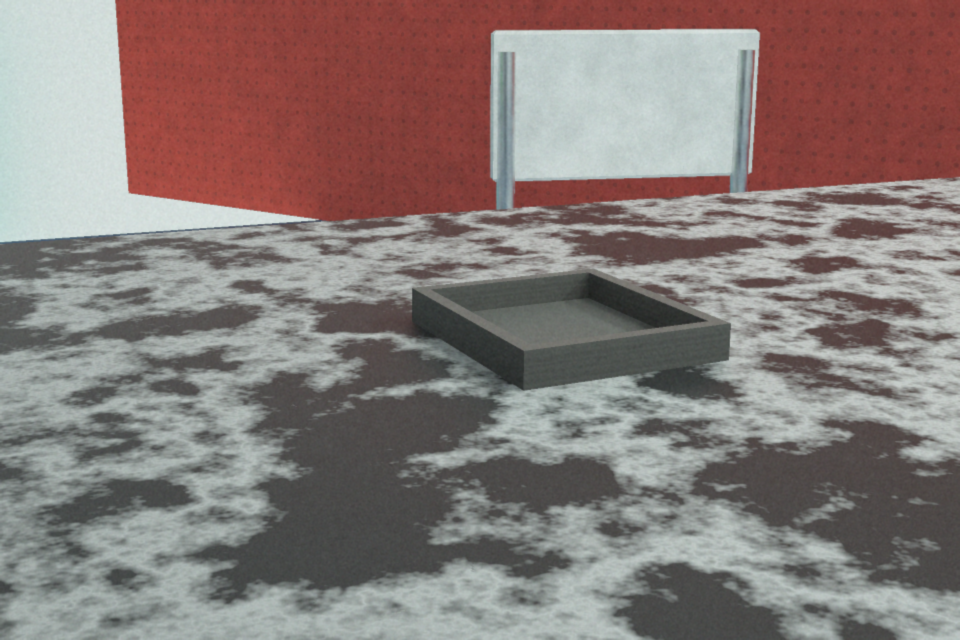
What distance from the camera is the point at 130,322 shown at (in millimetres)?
529

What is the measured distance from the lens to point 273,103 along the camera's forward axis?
5.027 metres

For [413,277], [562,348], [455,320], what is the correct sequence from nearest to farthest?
[562,348] < [455,320] < [413,277]

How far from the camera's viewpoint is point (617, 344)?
1.495 feet

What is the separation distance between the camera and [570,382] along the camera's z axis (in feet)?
1.479

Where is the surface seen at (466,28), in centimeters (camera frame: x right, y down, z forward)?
(-4.7, -101.6, 445.0)

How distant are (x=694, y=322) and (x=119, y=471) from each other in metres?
0.224

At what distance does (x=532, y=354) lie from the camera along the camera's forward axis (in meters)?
0.441

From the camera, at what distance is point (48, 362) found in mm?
474

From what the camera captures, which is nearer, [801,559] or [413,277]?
[801,559]

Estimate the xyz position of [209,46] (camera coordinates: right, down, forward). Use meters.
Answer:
(-1.092, -1.104, 5.153)

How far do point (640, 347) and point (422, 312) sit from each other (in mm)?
102

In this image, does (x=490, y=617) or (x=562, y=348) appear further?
(x=562, y=348)

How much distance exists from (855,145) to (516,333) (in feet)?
11.457

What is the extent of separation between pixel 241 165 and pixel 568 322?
4.825 meters

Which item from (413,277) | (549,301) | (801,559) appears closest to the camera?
(801,559)

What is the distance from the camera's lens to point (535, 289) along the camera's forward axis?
21.52 inches

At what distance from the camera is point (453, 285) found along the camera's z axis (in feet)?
1.745

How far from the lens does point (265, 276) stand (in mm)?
611

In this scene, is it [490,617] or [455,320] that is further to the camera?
[455,320]

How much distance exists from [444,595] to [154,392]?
0.182m

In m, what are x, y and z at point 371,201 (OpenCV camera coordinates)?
(-0.413, -0.451, 4.855)
